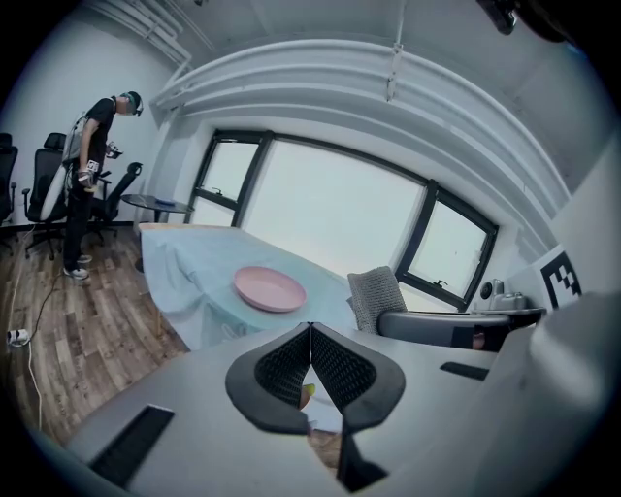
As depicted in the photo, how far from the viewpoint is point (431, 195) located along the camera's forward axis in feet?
3.35

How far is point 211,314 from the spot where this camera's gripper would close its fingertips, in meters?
0.37

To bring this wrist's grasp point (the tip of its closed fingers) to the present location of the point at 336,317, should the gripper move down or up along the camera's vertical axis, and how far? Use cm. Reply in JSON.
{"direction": "down", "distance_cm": 18.0}

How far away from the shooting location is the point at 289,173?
4.534ft

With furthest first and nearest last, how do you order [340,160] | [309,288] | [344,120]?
[340,160] > [344,120] > [309,288]

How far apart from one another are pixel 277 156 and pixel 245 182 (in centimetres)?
43.7

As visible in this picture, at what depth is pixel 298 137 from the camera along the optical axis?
1282 millimetres

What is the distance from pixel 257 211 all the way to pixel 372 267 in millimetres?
1286

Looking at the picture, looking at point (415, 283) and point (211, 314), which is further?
point (415, 283)

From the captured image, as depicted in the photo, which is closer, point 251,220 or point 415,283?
point 415,283

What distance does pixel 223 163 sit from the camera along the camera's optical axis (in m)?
1.57

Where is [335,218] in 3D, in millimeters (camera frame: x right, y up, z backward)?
(217, 279, -1304)

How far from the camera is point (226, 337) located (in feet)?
1.09

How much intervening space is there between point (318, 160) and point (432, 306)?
5.872ft

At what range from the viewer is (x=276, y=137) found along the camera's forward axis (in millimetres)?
1344

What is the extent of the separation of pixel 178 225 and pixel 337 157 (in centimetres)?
138.0

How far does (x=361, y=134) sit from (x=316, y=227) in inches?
33.96

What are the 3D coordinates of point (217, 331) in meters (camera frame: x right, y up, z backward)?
(-0.258, -0.226, -0.334)

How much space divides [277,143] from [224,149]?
0.81 metres

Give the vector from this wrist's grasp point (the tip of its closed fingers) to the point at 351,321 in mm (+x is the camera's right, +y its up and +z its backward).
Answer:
(134, -201, -366)

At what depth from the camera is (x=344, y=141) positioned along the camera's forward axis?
1.10 m

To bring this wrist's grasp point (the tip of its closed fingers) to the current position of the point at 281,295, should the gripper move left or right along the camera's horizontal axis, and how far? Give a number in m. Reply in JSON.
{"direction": "left", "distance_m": 0.108}

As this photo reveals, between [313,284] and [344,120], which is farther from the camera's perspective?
[344,120]

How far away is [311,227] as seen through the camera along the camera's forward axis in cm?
136.3

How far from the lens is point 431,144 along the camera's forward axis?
765mm

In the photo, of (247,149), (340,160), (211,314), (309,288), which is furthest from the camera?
(247,149)

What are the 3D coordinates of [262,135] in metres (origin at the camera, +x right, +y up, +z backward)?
(-0.551, 1.291, -1.365)
